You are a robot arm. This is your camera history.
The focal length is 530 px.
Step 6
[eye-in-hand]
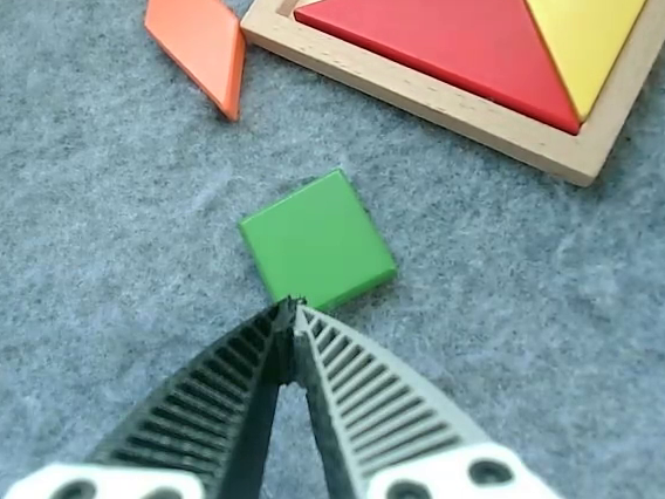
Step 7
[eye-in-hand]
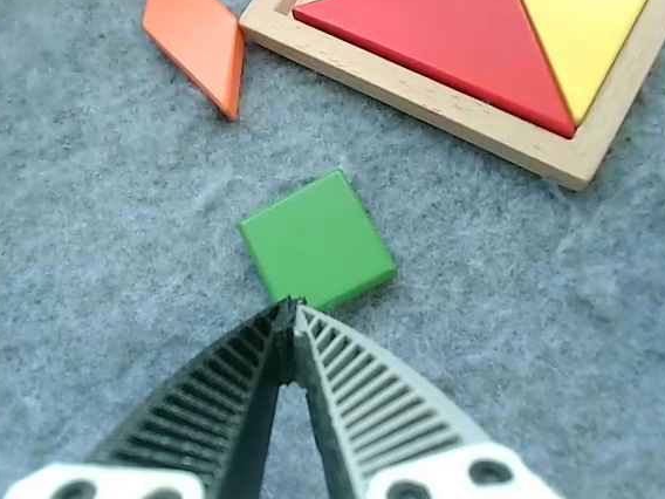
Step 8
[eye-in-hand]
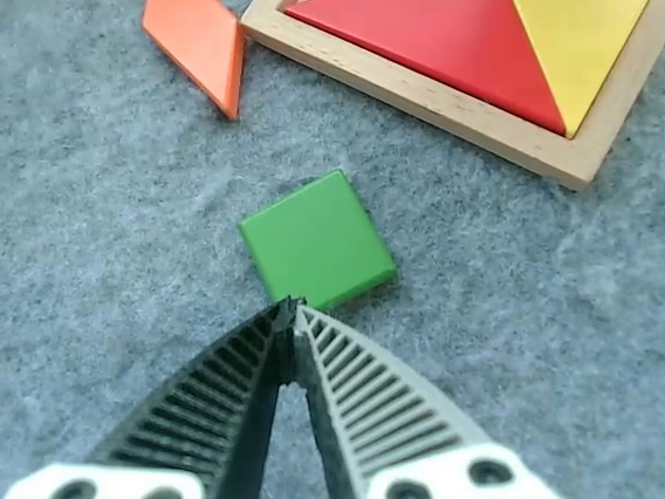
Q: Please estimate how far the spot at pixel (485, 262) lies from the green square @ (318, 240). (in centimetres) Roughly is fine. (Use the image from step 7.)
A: Around 5 centimeters, point to point.
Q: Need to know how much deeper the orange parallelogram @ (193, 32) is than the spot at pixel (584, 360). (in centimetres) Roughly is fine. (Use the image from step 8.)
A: Just about 3 centimeters.
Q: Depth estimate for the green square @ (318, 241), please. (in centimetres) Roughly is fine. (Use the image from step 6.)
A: Maybe 15 centimeters.
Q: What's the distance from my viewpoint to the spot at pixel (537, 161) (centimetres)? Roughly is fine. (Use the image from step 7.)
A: I'd estimate 15 centimeters.
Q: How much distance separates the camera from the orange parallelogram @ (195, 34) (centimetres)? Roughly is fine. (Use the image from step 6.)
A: Around 18 centimeters.
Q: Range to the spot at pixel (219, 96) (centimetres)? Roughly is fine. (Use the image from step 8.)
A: 17 centimeters, roughly.
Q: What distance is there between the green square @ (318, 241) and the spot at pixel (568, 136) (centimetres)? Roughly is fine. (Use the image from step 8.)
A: roughly 8 centimeters
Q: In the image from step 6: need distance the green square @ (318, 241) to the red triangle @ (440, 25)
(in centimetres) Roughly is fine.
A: I get 8 centimeters.
